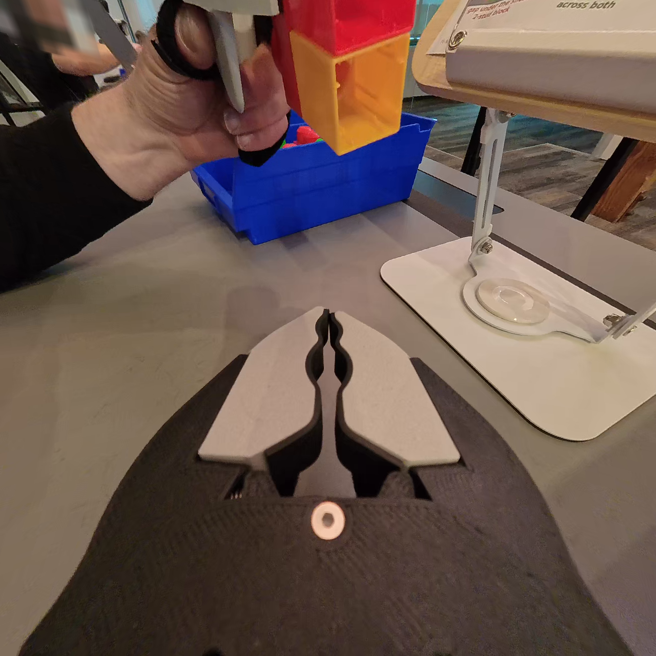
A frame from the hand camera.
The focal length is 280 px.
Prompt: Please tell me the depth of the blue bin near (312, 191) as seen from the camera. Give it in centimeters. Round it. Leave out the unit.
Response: 34

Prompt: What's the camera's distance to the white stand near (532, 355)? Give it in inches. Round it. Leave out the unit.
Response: 9

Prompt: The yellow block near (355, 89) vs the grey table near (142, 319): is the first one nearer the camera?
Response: yes

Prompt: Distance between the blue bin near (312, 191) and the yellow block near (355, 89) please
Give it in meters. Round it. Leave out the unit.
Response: 0.23

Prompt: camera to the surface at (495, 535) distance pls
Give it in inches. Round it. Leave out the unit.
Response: 2

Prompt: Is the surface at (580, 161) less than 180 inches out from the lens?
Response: yes

